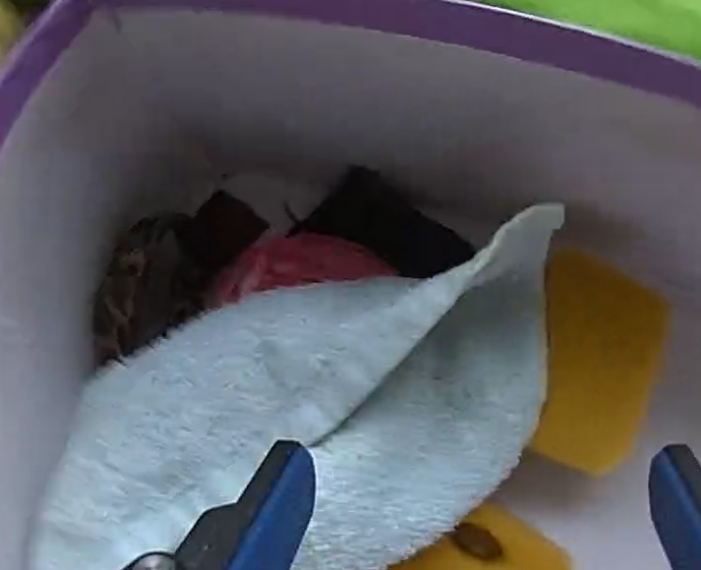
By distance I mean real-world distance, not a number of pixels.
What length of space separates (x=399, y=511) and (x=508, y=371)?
48 mm

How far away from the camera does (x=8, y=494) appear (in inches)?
5.94

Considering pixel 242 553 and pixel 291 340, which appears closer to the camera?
pixel 242 553

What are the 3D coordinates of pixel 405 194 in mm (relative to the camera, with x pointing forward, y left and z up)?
(222, -20, 34)

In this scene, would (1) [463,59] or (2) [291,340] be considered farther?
(2) [291,340]

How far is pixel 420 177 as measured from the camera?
0.679ft

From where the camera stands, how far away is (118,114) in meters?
0.172

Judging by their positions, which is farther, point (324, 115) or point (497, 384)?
point (324, 115)

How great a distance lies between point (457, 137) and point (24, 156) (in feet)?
0.408

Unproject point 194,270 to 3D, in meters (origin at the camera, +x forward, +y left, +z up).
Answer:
(0.217, 0.058, 0.005)

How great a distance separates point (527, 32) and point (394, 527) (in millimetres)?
126

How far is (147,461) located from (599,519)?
0.156 meters

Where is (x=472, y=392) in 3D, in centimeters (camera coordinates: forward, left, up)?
(15.8, -3.2, -2.9)

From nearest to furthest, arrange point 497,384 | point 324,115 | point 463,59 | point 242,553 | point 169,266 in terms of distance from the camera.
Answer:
point 242,553
point 463,59
point 497,384
point 324,115
point 169,266

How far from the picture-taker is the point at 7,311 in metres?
0.150

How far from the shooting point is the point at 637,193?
175mm

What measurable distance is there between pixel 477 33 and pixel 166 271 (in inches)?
5.18

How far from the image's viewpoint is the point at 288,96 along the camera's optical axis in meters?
0.176

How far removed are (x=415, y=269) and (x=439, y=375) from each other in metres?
0.064

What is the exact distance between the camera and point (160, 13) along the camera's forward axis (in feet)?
0.470

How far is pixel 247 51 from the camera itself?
156 millimetres

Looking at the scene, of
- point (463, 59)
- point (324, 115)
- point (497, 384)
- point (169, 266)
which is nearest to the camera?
point (463, 59)

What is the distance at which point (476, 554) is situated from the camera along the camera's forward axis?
0.174m
